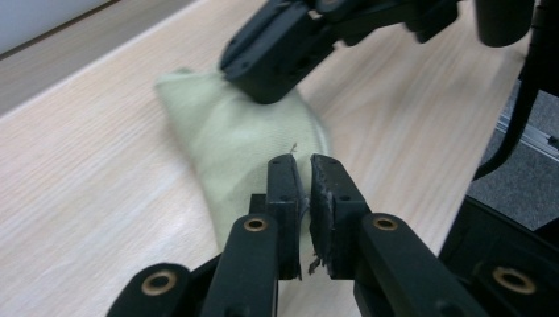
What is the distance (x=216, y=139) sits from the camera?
102mm

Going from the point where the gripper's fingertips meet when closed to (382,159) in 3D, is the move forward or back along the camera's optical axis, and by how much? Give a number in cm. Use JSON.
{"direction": "forward", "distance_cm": 3.3}

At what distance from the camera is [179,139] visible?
0.13m

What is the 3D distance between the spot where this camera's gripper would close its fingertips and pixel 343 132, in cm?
5.0

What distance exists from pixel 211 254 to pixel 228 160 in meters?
0.04

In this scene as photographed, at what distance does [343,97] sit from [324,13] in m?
0.07

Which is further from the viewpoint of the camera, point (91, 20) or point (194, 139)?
point (91, 20)

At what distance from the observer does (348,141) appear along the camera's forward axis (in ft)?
0.49

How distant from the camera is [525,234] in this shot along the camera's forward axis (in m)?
0.28

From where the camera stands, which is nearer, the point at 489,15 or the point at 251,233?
the point at 251,233

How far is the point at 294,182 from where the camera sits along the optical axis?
0.263 feet

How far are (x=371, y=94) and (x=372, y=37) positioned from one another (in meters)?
0.05

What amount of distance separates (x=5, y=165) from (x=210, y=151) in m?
0.10

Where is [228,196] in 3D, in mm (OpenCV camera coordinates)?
(-18, 13, 99)

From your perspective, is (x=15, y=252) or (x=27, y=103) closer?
(x=15, y=252)

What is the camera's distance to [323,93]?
0.16 metres

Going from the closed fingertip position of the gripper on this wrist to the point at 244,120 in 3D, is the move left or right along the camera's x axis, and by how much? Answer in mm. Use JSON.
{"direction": "left", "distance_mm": 22}

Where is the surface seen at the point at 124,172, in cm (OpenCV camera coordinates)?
(-7.0, 0.6, 12.8)

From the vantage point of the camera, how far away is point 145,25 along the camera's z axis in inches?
6.82

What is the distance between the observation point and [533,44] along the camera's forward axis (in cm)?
19.2

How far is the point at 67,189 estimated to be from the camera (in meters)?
0.12

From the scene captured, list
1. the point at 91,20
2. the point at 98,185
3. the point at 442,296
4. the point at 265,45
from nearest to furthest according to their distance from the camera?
the point at 442,296, the point at 265,45, the point at 98,185, the point at 91,20

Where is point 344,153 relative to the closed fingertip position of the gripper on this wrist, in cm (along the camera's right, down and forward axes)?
(2.3, -1.0, 3.2)

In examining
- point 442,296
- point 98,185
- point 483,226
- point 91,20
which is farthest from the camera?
point 483,226

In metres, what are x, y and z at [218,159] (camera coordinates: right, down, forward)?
(-0.022, 0.000, 0.101)

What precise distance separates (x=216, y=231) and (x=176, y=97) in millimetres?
54
